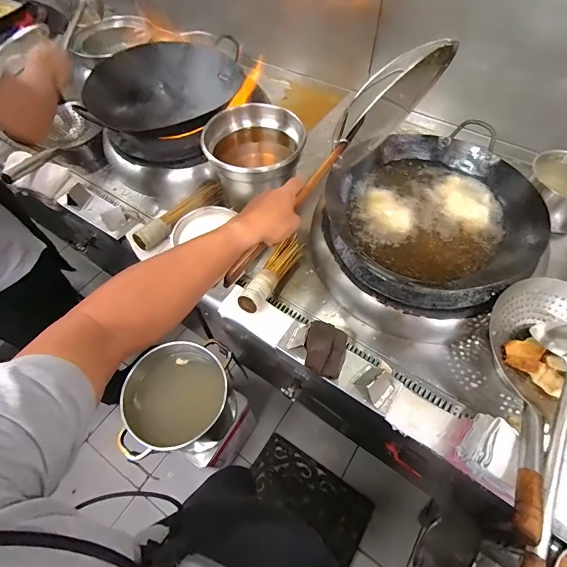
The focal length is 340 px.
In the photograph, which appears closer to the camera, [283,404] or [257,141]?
[257,141]

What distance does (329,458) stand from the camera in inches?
51.30

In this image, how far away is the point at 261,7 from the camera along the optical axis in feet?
4.828

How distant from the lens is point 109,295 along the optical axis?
364 mm

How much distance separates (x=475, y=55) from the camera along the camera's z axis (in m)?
1.049

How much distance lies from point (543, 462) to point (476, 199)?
0.524m

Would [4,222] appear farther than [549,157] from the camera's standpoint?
No

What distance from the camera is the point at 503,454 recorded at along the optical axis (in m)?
0.537

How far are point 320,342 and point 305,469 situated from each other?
84.2 cm

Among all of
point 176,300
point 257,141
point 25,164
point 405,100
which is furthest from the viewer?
point 25,164

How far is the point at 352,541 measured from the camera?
1155 mm

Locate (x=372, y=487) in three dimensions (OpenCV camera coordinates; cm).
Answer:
(32.0, 73.7, 123.0)

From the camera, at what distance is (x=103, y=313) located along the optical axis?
1.154ft

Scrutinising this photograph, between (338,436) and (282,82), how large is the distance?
4.589 ft

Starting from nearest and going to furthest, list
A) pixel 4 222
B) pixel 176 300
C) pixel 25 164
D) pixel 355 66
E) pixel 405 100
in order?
pixel 176 300, pixel 4 222, pixel 405 100, pixel 25 164, pixel 355 66

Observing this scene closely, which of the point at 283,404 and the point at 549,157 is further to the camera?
the point at 283,404

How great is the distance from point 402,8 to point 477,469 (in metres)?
1.162

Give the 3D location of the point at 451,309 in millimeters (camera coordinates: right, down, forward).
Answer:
(348, 55, 704)

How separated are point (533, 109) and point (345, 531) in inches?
61.18

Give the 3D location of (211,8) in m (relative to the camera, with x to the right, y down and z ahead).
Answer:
(-0.303, -1.151, 1.426)

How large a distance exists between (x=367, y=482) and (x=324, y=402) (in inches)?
12.34

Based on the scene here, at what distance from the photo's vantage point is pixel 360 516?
3.900ft

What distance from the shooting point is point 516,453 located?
0.547 m
